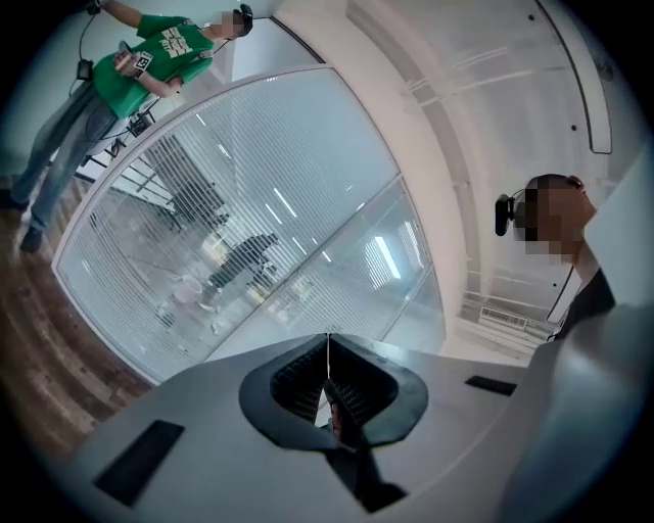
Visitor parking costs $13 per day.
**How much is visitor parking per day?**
$13 per day

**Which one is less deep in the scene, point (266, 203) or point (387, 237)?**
point (266, 203)

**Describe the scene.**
A fisheye view shows an indoor room with white walls, a wood-look floor and a large glass panel with fine stripes. A person in a green shirt and jeans stands at the upper left, and another person wearing a head-mounted device is at the right. A pale surface with a dark, roughly octagonal opening is in the foreground.

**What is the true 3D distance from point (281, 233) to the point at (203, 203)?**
40 centimetres

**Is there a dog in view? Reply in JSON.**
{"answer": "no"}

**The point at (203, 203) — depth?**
57 centimetres

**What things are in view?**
Two people, a striped glass panel, a wood-look floor, white walls and a pale surface with a dark opening.

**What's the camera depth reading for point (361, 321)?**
111 centimetres

